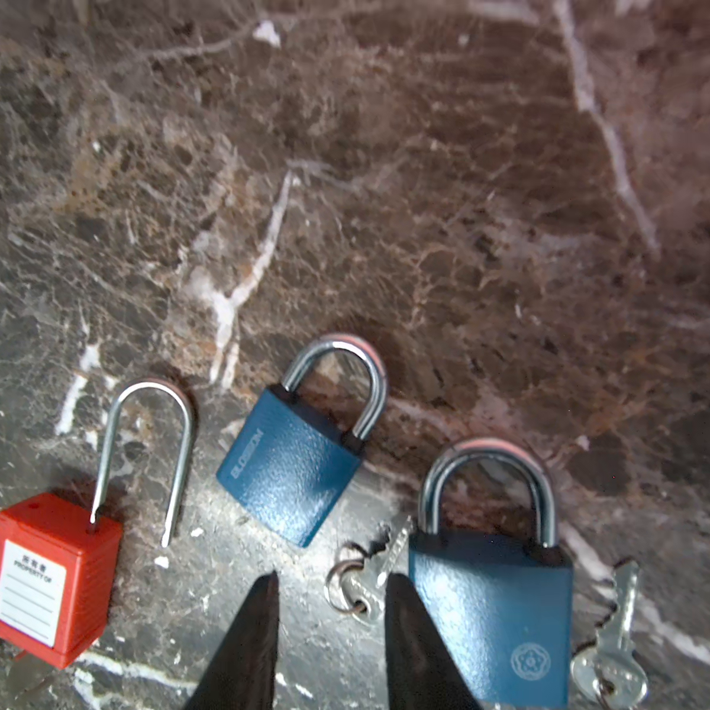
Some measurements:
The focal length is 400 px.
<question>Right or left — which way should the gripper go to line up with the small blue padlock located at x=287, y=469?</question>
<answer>Left.</answer>
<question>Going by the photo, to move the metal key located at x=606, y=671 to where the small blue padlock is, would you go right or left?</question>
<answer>Left.</answer>
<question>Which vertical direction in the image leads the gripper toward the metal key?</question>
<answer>Down.</answer>
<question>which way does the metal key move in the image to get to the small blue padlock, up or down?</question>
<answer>Up.</answer>
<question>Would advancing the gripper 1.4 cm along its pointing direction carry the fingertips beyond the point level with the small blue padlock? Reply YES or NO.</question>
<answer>NO.</answer>
